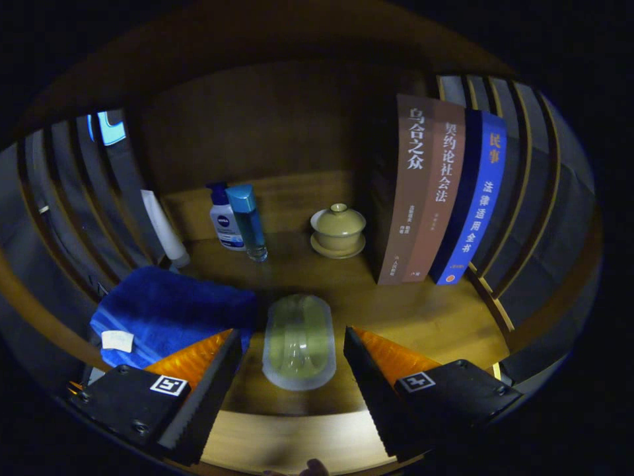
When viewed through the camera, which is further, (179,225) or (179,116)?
(179,225)

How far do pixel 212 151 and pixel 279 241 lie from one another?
21.3 cm

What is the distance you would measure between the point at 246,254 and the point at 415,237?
25.9 cm

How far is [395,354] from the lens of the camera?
0.311 feet

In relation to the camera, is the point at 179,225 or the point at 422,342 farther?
the point at 179,225

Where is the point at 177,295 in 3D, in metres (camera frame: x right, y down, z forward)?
(-0.151, 0.071, 0.193)

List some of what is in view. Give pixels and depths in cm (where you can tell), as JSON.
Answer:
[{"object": "blue-capped clear bottle", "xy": [250, 222]}, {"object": "clear lid", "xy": [298, 340]}, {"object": "wooden countertop", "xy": [432, 324], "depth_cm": 21.9}, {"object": "white pump bottle", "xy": [223, 222], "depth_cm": 31.7}, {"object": "saucer", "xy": [339, 254], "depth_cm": 32.3}, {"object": "folded blue towel", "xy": [169, 310], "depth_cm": 17.6}]

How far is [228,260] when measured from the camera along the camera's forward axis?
33.5cm

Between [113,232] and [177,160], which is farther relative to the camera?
[177,160]

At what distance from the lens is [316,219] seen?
334 mm

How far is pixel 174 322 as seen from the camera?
0.543 ft

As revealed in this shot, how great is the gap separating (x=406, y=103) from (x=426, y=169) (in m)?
0.075

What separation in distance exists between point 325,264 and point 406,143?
8.77 inches

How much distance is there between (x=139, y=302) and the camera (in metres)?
0.174

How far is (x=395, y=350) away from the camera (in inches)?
3.89

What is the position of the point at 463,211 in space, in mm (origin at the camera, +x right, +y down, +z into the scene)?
(167, -35, 203)

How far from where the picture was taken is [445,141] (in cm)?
16.0

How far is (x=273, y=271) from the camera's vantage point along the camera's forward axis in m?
0.313
